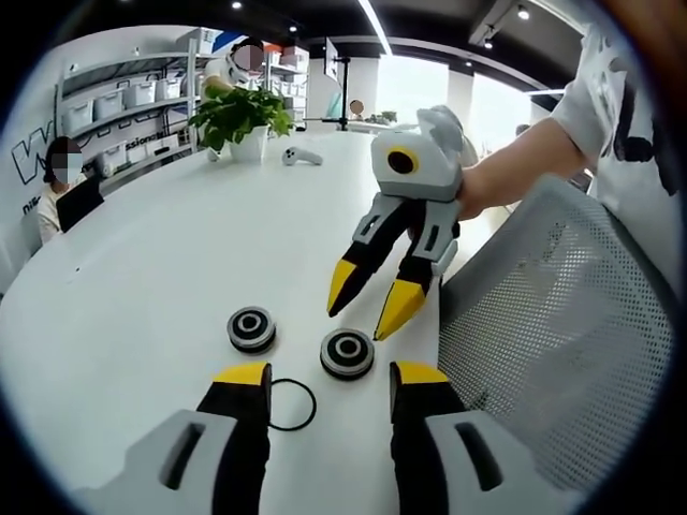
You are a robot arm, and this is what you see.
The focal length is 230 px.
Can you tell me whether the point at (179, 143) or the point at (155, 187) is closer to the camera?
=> The point at (155, 187)
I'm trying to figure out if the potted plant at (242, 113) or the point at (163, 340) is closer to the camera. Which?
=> The point at (163, 340)
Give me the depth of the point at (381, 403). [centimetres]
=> 14.8cm
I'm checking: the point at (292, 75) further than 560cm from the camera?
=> No
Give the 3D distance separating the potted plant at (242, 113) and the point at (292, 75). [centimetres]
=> 419.4cm
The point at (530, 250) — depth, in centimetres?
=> 16.2cm
